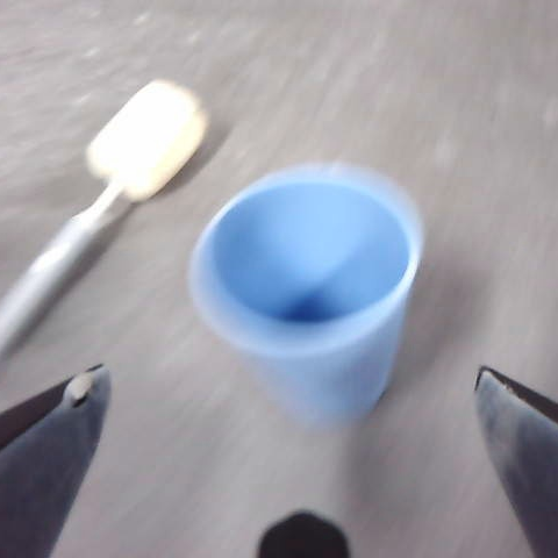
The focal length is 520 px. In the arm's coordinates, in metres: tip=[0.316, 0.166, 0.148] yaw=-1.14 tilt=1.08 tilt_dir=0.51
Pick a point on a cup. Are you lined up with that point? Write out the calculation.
Cup: pixel (305, 262)
Going straight down, the gripper lands at: (331, 522)
Offset right in the image ≈ -0.004 m
Offset up in the image ≈ 0.099 m
Image right, in the arm's axes = (cos(yaw), sin(yaw)) = (cos(-1.14), sin(-1.14)) = (0.418, -0.909)
Image up, in the arm's axes = (-sin(yaw), cos(yaw)) = (0.909, 0.418)
Move = offset right × image right + offset up × image up = -0.004 × (0.418, -0.909) + 0.099 × (0.909, 0.418) = (0.088, 0.045) m
New position = tip + move = (0.316, 0.166) + (0.088, 0.045) = (0.404, 0.211) m
Length of the move = √(0.088² + 0.045²) = 0.099 m
Lined up (within 0.02 m)? 0.099 ≥ 0.02, so no
